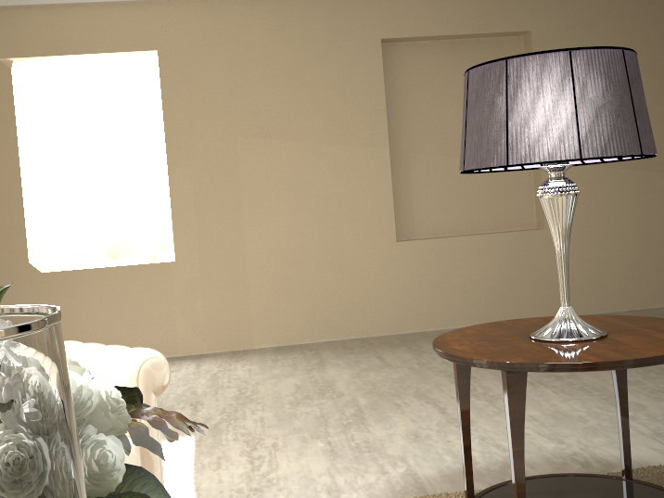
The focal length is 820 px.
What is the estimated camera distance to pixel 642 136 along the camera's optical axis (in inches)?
73.9

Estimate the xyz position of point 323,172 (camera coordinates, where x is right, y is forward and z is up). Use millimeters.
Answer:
(-58, 5328, 501)

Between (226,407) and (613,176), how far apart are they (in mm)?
3278

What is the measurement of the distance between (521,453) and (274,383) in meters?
2.47

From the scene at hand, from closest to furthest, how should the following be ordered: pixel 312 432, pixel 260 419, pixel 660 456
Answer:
1. pixel 660 456
2. pixel 312 432
3. pixel 260 419

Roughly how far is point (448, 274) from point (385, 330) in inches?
22.2

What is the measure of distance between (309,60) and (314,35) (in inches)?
6.6

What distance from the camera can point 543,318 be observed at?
93.5 inches

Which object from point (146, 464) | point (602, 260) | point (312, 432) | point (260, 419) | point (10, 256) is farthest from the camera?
point (602, 260)

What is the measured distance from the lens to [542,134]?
72.3 inches

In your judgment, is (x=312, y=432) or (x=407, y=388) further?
(x=407, y=388)

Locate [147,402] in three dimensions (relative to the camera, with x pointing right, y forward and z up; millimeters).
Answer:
(-465, 2078, -386)

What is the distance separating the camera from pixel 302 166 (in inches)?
209

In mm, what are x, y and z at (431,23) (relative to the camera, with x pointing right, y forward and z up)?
(657, 5393, 1486)

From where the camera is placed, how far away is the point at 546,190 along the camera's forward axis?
2021 millimetres

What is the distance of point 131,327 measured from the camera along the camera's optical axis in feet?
17.0

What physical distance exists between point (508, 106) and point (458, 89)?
3.81 meters

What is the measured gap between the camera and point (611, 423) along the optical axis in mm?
3047

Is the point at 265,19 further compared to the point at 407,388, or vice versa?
the point at 265,19

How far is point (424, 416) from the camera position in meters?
3.34

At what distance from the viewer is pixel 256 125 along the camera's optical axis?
5.25m

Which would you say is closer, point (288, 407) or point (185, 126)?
point (288, 407)

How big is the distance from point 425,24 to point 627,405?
3.64 m
